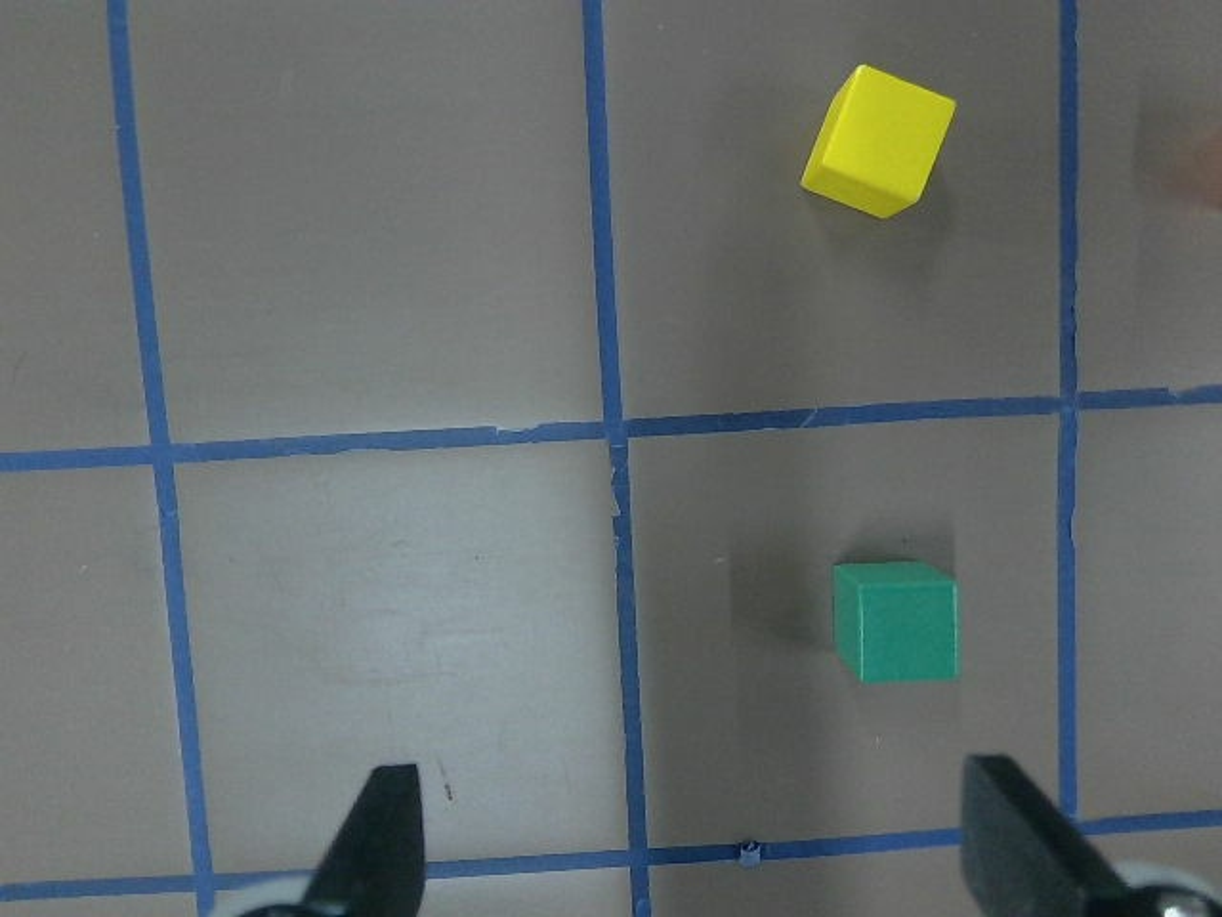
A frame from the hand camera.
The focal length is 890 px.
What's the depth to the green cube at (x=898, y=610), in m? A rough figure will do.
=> 0.43 meters.
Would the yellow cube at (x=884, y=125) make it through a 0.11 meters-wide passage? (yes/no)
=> yes
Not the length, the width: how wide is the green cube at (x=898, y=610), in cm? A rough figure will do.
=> 6 centimeters or so.
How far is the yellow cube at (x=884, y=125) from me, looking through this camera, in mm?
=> Roughly 408 millimeters from the viewpoint.
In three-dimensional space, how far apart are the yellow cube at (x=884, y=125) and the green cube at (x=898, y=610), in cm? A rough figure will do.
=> approx 23 centimeters
